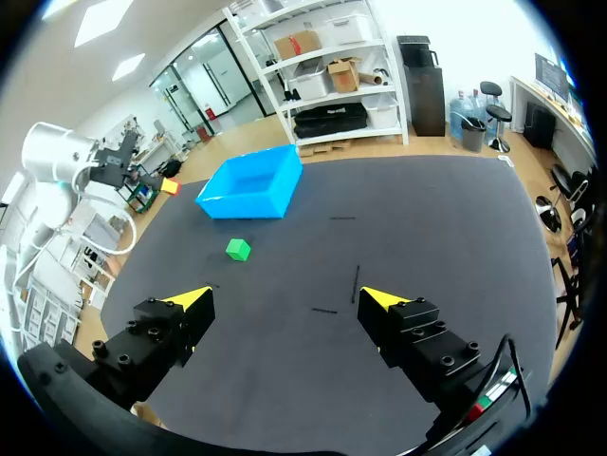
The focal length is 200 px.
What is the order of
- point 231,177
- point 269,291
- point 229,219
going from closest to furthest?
point 269,291 → point 229,219 → point 231,177

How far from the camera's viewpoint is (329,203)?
0.382 m

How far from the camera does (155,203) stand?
291.7 cm

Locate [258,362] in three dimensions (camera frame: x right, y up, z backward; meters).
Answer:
(-0.049, -0.199, -0.230)

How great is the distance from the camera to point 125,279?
0.499 metres

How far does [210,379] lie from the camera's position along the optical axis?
224 mm

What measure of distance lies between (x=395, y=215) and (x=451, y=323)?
0.199 m

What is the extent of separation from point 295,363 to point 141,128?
4917 millimetres

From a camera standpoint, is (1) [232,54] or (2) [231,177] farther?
(1) [232,54]

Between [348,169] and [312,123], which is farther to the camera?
[312,123]

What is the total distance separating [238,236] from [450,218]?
41.0 cm

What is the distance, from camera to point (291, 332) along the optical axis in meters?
0.247

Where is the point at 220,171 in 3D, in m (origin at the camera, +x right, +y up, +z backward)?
(-0.198, 0.137, -0.512)

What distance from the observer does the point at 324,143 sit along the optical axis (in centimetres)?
186.6

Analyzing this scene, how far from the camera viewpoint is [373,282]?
0.828 ft

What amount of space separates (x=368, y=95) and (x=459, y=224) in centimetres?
185.8

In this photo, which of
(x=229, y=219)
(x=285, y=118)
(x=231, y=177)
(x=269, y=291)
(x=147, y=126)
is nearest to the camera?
(x=269, y=291)

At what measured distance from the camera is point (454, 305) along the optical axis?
17.8cm

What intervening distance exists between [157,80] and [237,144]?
297.2 centimetres

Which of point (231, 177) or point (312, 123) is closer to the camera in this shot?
point (231, 177)

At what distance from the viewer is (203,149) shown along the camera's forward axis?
11.836 feet

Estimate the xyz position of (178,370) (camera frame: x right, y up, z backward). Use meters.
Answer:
(-0.206, -0.268, -0.244)

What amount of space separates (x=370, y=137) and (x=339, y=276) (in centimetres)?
186.7
